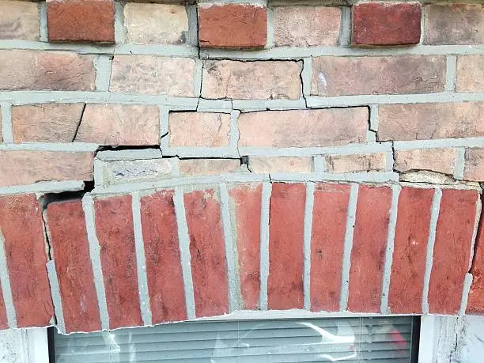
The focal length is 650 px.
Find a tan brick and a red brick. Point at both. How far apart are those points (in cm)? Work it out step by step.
Tan brick: pixel (377, 74), depth ≈ 105.2 cm
Red brick: pixel (73, 265), depth ≈ 104.6 cm
Difference across the image ≈ 58.3 cm
Depth difference = 105.2 - 104.6 = 0.6 cm
Straight-line distance = sqrt(difference across the image^2 + depth difference^2) = sqrt(58.3^2 + 0.6^2) = 58.3 cm
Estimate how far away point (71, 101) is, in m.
1.030
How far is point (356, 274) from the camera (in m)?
1.073
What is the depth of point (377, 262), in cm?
106.8
